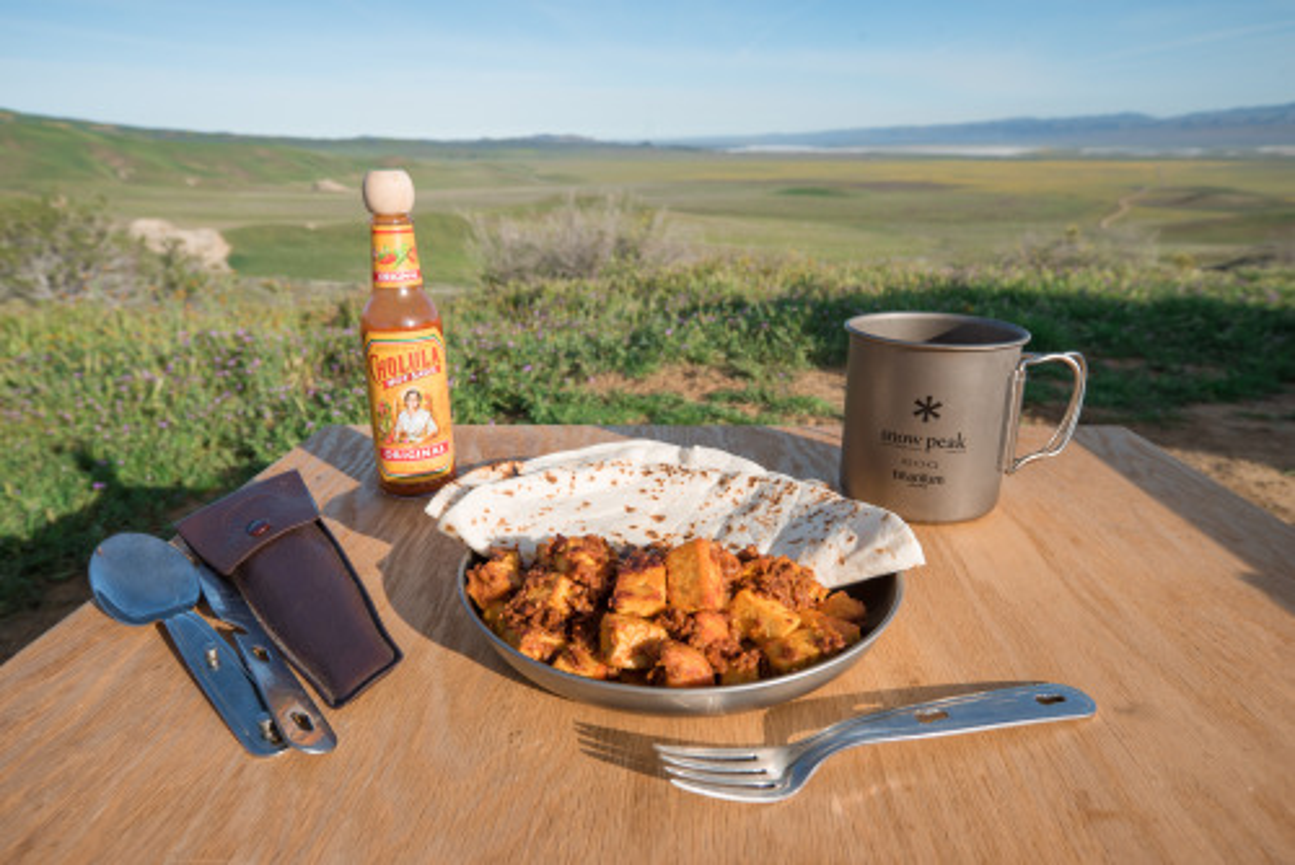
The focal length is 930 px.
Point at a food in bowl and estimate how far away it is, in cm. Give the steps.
Location: (664, 609)
Edges: (467, 594), (855, 625)
Apparent size = sqrt((855 - 467)^2 + (625 - 594)^2) = 389 px
Physical size ≈ 14.1 cm
Depth = focal length * physical size / apparent size = 930 * 14.1 / 389 = 33.7 cm
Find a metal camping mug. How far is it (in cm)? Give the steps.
Location: (938, 413)
Edges: (843, 480), (1078, 353)
Apparent size = sqrt((1078 - 843)^2 + (480 - 353)^2) = 267 px
Physical size ≈ 12.7 cm
Depth = focal length * physical size / apparent size = 930 * 12.7 / 267 = 44.2 cm
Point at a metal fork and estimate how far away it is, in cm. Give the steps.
Location: (861, 731)
Edges: (674, 783), (1083, 695)
Apparent size = sqrt((1083 - 674)^2 + (783 - 695)^2) = 418 px
Physical size ≈ 13.8 cm
Depth = focal length * physical size / apparent size = 930 * 13.8 / 418 = 30.7 cm
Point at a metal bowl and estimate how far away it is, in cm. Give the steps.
Location: (703, 697)
Edges: (501, 656), (879, 635)
Apparent size = sqrt((879 - 501)^2 + (656 - 635)^2) = 379 px
Physical size ≈ 12.3 cm
Depth = focal length * physical size / apparent size = 930 * 12.3 / 379 = 30.2 cm
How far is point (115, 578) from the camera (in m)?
0.387
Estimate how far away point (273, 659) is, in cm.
35.3
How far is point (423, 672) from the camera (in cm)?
35.6
